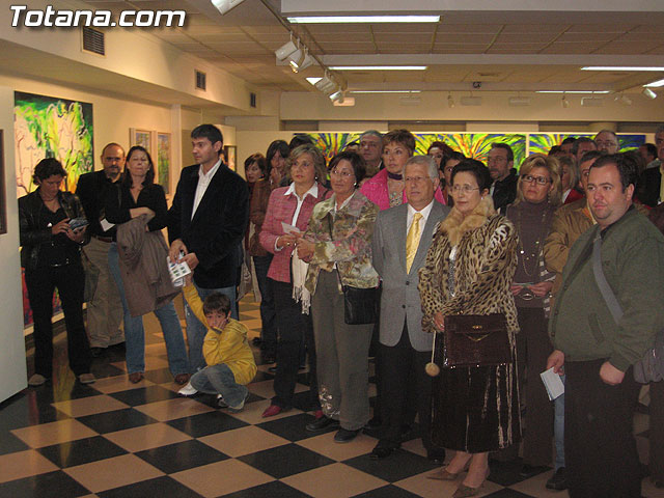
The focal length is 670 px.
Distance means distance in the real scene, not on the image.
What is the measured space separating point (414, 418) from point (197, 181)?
7.37ft

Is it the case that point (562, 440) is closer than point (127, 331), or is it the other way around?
point (562, 440)

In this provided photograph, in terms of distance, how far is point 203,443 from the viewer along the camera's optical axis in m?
4.01

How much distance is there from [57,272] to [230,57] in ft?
21.3

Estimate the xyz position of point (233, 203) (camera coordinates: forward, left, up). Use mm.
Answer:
(4688, 690, 318)

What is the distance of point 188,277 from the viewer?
475 centimetres

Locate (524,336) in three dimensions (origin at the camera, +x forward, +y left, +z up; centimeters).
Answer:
(361, -104, -48)

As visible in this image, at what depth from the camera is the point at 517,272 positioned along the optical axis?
3.62 meters

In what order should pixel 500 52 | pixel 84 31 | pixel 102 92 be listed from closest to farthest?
pixel 84 31
pixel 102 92
pixel 500 52

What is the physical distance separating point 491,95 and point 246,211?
12.2 metres

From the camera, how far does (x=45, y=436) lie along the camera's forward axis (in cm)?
410

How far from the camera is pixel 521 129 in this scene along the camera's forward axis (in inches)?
630

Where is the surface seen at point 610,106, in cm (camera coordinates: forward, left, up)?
(1566, -655, 335)

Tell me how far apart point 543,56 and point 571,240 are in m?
8.05

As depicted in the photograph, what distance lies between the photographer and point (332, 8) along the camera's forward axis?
21.8ft

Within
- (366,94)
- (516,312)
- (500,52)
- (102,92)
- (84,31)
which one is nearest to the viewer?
(516,312)

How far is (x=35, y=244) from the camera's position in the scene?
498cm

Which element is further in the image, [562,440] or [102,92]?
[102,92]

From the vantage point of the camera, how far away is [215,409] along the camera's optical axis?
4633 mm

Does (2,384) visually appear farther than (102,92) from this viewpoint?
No

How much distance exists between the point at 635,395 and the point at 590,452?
286 millimetres

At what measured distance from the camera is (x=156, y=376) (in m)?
5.37

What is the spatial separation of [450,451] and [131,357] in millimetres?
2646
